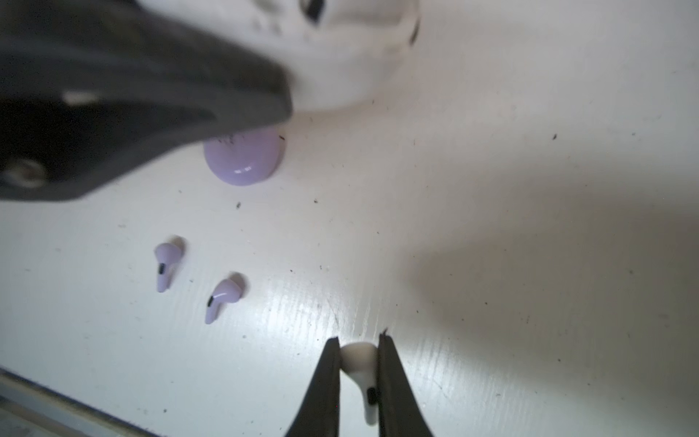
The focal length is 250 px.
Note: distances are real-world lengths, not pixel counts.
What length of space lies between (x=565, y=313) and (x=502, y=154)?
9.4cm

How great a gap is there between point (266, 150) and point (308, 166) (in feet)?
0.092

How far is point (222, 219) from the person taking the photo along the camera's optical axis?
172 millimetres

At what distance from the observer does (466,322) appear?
0.488 ft

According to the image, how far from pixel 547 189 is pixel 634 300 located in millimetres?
75

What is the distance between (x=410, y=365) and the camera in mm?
151

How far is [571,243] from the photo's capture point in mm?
145

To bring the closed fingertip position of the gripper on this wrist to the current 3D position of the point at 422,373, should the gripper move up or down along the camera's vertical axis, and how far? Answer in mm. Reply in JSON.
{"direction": "down", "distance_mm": 41}

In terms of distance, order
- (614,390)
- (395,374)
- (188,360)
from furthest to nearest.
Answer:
(188,360) → (614,390) → (395,374)

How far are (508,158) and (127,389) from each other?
29.5 cm

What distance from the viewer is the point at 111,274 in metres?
0.180

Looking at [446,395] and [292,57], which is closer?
[292,57]

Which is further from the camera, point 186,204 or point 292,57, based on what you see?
point 186,204

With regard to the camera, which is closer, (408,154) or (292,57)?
(292,57)

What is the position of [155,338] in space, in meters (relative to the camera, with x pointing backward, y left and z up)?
(-0.172, 0.143, -0.083)

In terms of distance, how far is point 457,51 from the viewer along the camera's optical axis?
0.161 m

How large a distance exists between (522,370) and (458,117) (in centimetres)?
14.8

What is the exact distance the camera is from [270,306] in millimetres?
163

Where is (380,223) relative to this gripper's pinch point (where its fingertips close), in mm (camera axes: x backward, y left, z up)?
(-65, -16, 44)

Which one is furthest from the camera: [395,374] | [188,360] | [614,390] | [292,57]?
[188,360]

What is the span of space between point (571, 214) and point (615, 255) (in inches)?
1.25

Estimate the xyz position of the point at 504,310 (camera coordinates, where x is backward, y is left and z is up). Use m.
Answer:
(-0.147, -0.087, -0.055)

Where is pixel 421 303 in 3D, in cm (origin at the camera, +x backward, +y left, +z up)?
(-15.2, -3.9, -5.3)

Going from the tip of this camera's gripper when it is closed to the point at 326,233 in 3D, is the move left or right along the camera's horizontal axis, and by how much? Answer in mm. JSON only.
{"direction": "left", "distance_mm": 20}

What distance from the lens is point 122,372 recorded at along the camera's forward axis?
0.567ft

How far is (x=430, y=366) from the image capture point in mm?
149

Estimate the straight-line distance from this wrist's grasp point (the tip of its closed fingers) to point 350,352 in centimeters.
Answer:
0.6
